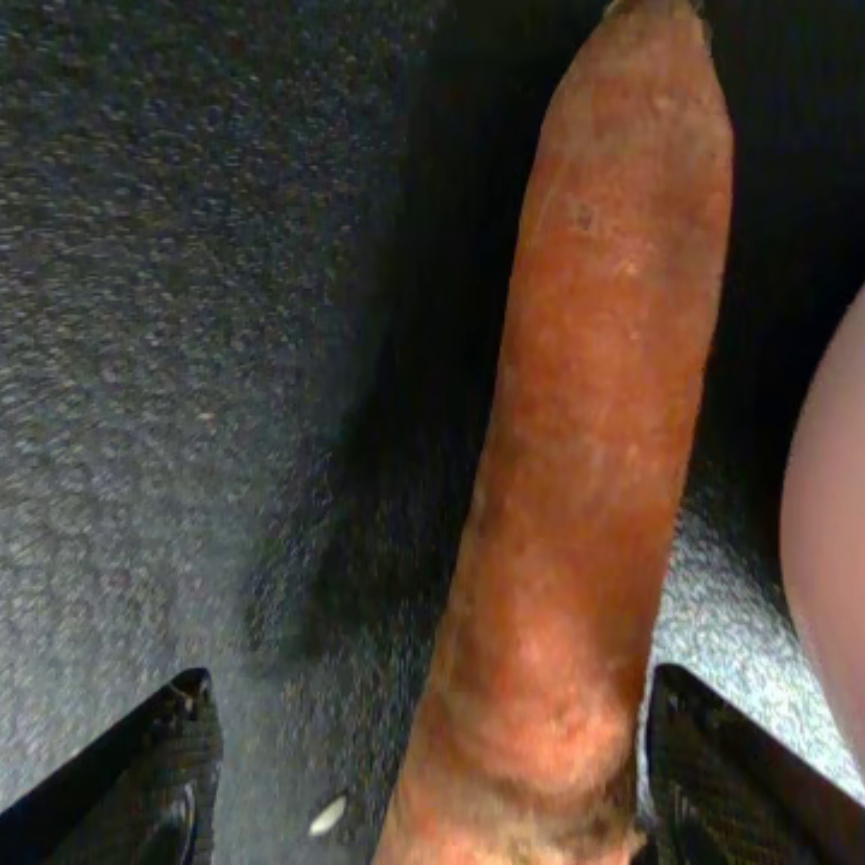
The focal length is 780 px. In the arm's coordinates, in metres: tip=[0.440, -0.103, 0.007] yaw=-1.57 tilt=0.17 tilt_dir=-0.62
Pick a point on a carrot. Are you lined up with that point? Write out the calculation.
Carrot: at (515, 791)
Where the gripper would land: (433, 709)
Error right in the image ≈ 0.008 m
Error up in the image ≈ 0.001 m
Image right, in the arm's axes = (cos(yaw), sin(yaw)) = (cos(-1.57), sin(-1.57)) = (0.001, -1.000)
Image up, in the arm's axes = (-sin(yaw), cos(yaw)) = (1.000, 0.001)
Move = error right * image right + error up * image up = 0.008 * (0.001, -1.000) + 0.001 * (1.000, 0.001) = (0.001, -0.008) m
Target = tip + move = (0.440, -0.103) + (0.001, -0.008) = (0.441, -0.111) m
Distance to move = sqrt(0.001^2 + (-0.008)^2) = 0.008 m
Lined up (within 0.02 m)? 0.008 < 0.02, so yes
